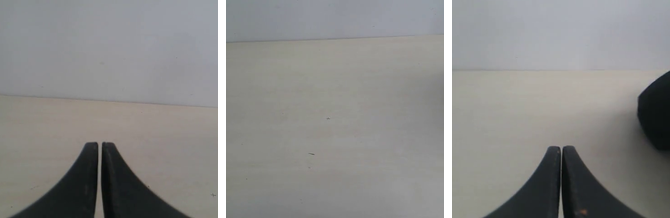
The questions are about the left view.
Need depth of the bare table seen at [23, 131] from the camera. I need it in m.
0.510m
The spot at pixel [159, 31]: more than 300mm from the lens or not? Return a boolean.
true
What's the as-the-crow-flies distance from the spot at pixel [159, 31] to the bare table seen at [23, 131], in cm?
45.5cm
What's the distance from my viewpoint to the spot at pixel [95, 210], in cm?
35.3cm
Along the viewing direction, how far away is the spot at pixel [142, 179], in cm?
43.2cm
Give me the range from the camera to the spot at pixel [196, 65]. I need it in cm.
72.2cm
